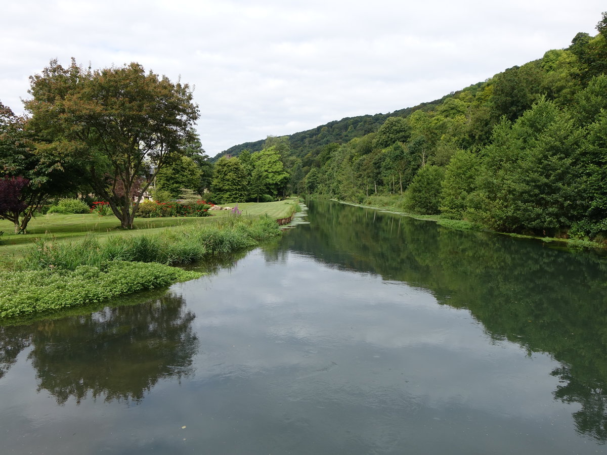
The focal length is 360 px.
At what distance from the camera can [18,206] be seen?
1477 cm

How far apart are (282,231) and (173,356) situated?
17.9 metres

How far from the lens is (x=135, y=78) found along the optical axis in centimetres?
1652

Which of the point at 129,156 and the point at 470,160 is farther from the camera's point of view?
the point at 470,160

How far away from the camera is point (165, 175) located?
39719mm

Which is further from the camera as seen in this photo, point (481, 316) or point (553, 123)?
point (553, 123)

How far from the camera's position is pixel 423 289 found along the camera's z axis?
10.3 m

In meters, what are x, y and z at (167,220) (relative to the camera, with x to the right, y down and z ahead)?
(-9.50, -0.48, 25.08)

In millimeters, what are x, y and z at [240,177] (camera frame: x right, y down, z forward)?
(-9201, -7295, 52156)

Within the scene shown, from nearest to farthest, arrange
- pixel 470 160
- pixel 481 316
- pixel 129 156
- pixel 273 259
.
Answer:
pixel 481 316 → pixel 273 259 → pixel 129 156 → pixel 470 160

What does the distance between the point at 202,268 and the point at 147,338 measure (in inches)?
241

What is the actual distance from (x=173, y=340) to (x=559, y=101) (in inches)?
1301

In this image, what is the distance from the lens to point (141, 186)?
109 feet

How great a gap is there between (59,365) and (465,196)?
95.2 feet

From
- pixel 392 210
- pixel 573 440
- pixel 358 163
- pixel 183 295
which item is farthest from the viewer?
pixel 358 163

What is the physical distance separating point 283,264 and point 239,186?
39.8m

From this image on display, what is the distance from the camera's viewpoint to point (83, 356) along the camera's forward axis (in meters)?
6.00

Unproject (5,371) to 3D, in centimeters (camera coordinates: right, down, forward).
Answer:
(-460, 222, 556)

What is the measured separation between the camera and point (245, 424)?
4.26 meters

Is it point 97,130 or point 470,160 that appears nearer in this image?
point 97,130

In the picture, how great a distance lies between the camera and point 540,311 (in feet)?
27.7

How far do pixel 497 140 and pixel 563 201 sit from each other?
10.0 meters

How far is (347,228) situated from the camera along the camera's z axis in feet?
87.9
